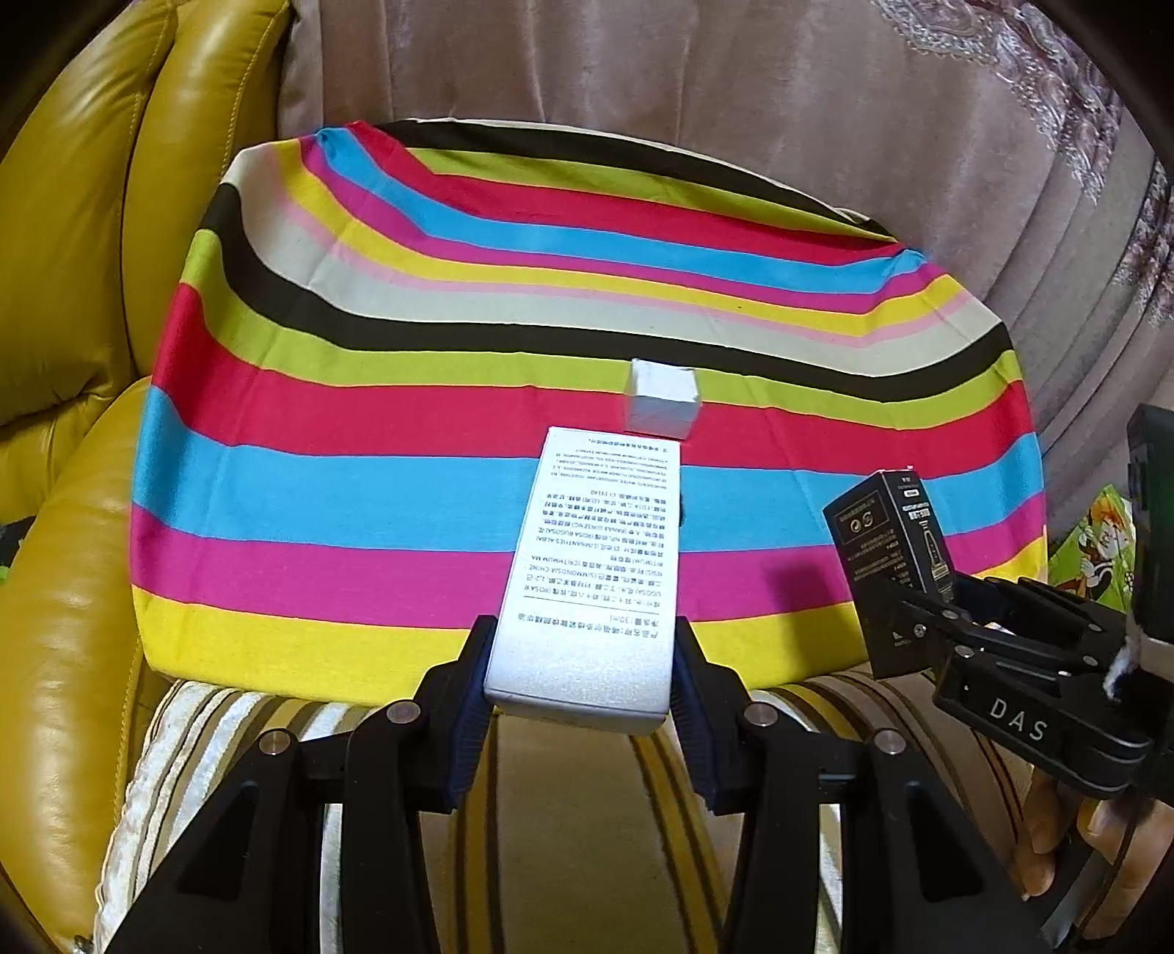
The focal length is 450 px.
What depth does the camera see the striped cloth located at (367, 412) at (inches)? A rough figure will do.
Answer:
11 inches
Is the tall white box located at (595, 566)'s width bigger than 3 inches?
Answer:
nope
the black box located at (892, 558) vs the cube box located at (662, 401), which is further away
Answer:
the cube box
